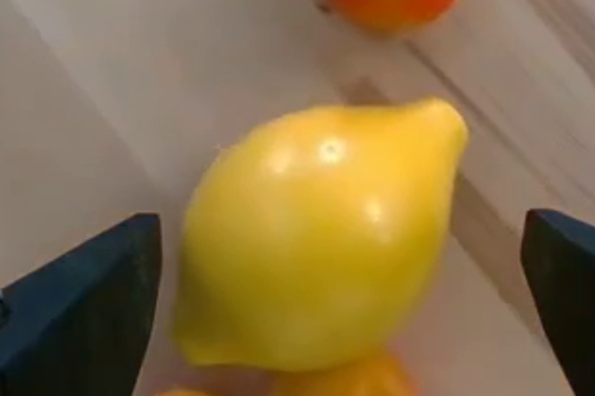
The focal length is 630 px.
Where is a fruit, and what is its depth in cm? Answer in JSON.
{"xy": [317, 209], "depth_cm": 9.7}
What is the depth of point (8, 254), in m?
0.14
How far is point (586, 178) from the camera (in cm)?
13.2
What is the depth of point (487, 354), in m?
0.13
